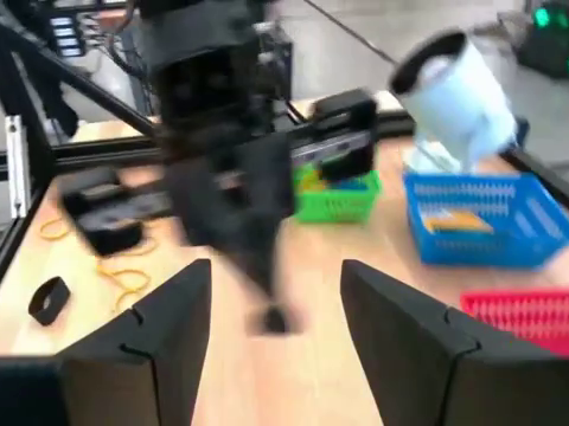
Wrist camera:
Looking at this frame, should the TCP go left to align with the red basket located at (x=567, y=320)?
no
Distance from the jaw tips to the red basket along the approach axis? [cm] A rough figure will do. Spell it out.
nineteen centimetres
